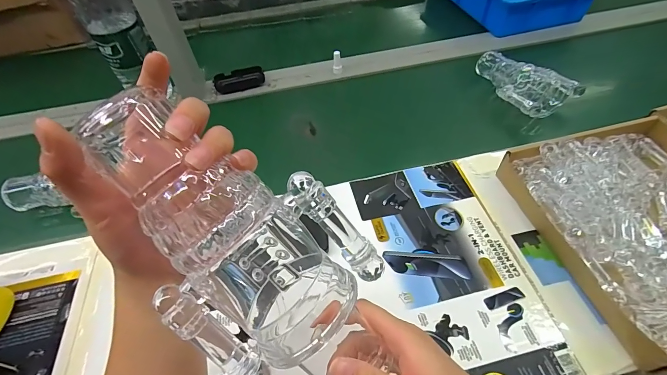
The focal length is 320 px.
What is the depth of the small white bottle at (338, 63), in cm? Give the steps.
Opposite edges: (338, 50), (337, 74)
Actual size ≈ 5.4 cm
Size in the image = √((338 - 337)² + (74 - 50)²) = 24 px
Distance = focal length × actual size / size in the image = 320 × 5.4 / 24 = 72.0 cm
